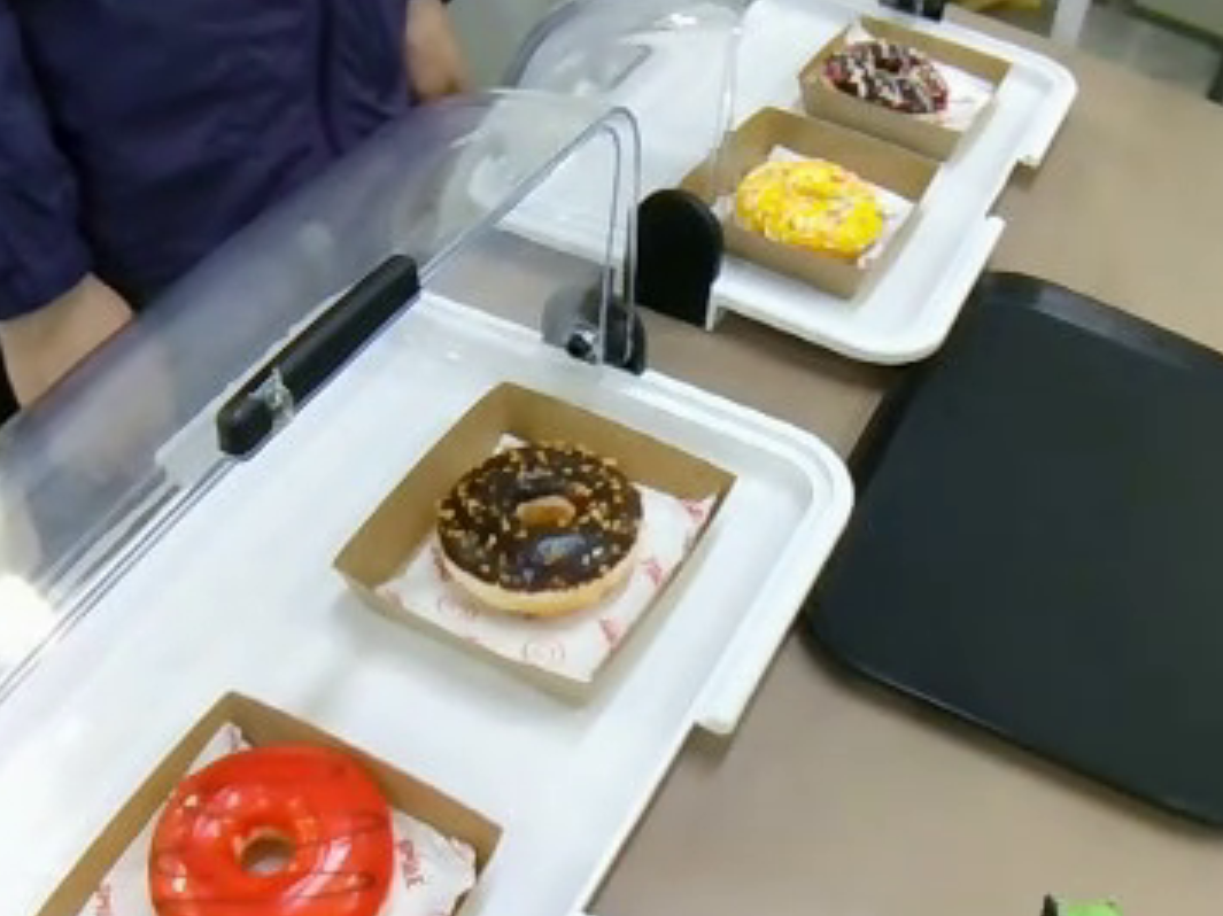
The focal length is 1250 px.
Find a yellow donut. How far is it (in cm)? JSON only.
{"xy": [800, 201], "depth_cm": 72.9}
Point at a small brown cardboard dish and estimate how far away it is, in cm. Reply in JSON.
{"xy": [263, 724], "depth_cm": 48.2}
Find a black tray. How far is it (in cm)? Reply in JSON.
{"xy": [1083, 563], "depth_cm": 60.7}
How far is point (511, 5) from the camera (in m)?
1.24
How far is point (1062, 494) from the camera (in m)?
0.64
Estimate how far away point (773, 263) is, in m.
0.72
